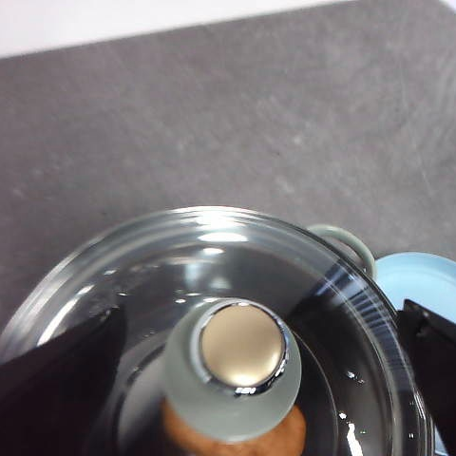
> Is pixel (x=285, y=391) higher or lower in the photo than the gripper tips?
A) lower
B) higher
A
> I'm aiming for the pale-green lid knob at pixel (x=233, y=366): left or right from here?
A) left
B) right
A
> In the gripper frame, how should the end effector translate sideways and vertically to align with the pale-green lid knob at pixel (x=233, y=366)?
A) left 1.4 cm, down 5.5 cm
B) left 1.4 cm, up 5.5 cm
A
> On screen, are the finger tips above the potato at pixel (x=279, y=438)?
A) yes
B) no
A
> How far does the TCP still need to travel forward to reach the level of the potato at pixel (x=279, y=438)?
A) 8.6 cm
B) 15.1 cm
A
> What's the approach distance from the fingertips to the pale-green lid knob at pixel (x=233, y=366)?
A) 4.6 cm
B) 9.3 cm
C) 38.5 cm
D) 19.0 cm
A
